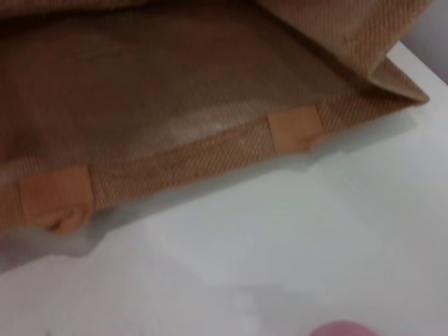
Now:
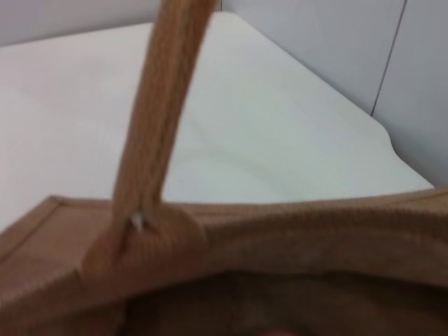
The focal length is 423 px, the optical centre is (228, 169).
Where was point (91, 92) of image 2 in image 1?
out of view
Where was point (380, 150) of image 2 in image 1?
out of view
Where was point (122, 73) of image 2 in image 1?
out of view
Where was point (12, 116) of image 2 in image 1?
out of view
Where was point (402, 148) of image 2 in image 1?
out of view
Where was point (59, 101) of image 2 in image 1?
out of view
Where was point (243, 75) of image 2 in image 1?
out of view
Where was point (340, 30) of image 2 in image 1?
out of view
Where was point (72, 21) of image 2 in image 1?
out of view
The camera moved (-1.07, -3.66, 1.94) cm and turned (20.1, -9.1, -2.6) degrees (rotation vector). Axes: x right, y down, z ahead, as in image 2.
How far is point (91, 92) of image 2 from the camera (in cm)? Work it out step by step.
In image 1: out of view, so can't triangulate
Depth: about 50.9 cm
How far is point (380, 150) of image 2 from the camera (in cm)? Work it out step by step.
In image 1: out of view, so can't triangulate
Depth: about 43.9 cm
